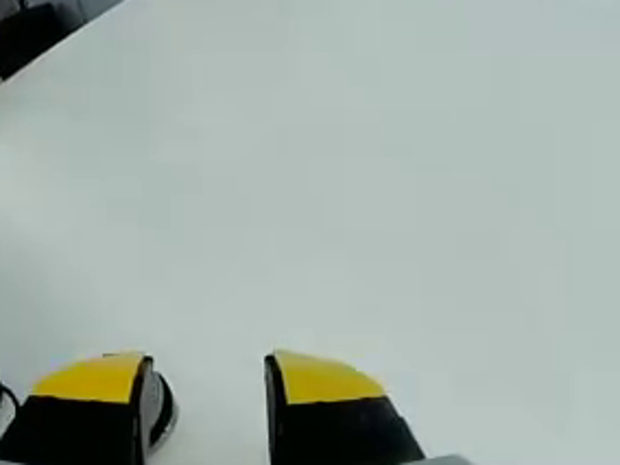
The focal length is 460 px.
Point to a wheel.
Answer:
(156, 411)

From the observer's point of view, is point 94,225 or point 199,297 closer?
point 199,297

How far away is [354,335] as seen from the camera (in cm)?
18.1

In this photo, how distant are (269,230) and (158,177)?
0.095 metres

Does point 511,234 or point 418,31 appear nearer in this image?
point 511,234

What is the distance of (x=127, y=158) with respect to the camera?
0.302m

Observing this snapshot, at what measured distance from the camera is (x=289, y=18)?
1.345ft

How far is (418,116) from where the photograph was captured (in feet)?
0.867

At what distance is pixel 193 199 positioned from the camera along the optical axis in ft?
0.843

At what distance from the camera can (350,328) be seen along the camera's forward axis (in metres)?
0.183

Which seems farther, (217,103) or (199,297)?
(217,103)

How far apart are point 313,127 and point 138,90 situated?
7.58 inches

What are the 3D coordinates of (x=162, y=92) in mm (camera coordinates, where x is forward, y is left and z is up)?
(363, 123, 117)

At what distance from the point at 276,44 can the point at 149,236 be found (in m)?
0.222

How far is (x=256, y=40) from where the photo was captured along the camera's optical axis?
0.392 metres

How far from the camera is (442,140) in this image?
24.6 centimetres

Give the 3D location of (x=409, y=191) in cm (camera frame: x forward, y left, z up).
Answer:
(22.6, -5.0, 1.9)
